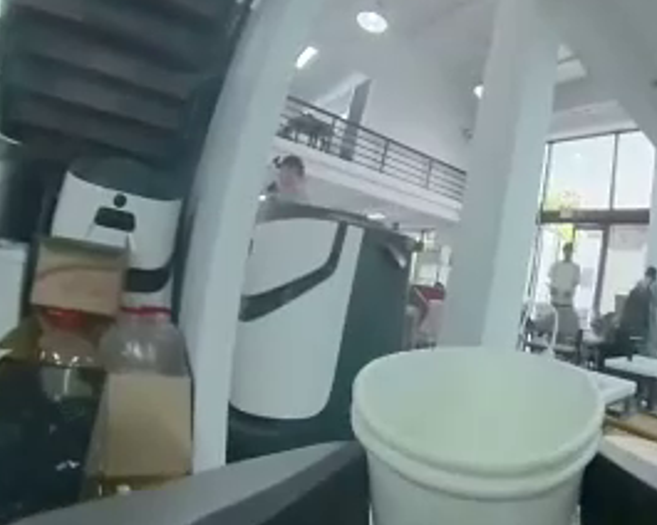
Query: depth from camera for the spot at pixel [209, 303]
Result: 42.2 in or so.
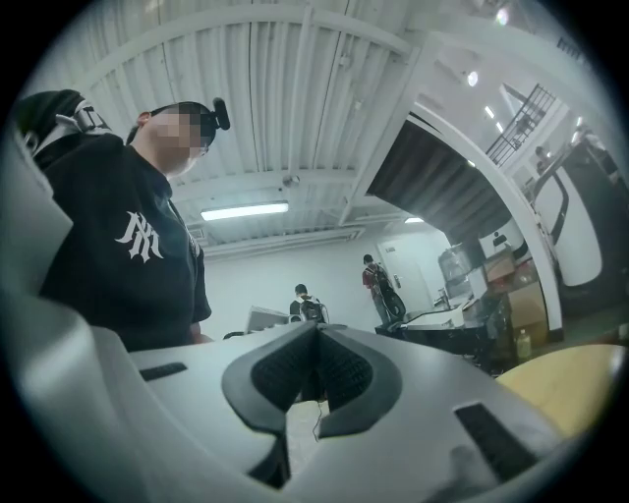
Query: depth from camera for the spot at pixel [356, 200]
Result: 91.7 in or so.
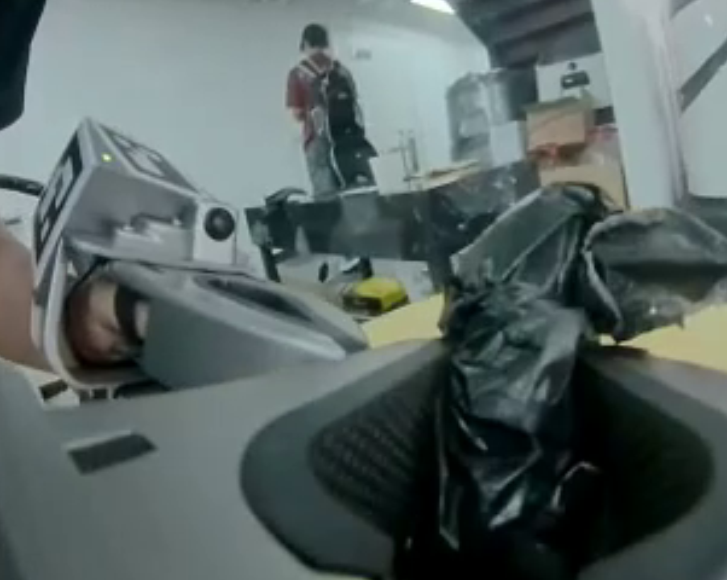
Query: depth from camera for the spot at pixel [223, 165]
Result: 110.3 in or so.
